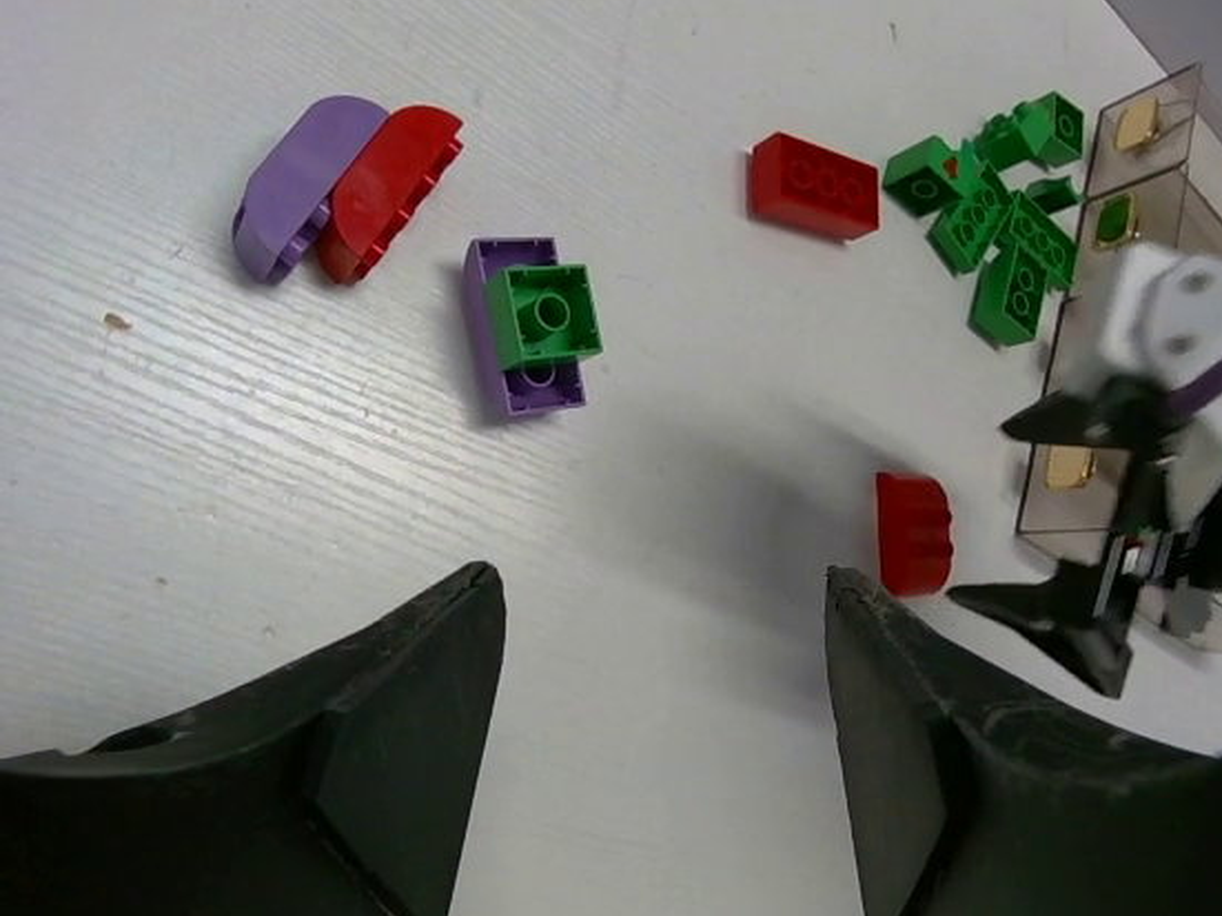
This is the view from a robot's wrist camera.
Of the red lego at (810, 189) and the square green brick at (540, 302), how many sit further right in the photo than the square green brick at (540, 302): one or none?
One.

Would light from a torch held at the red lego at (810, 189) have to travel left or right across the picture to reach the square green brick at (540, 302)?
Left.

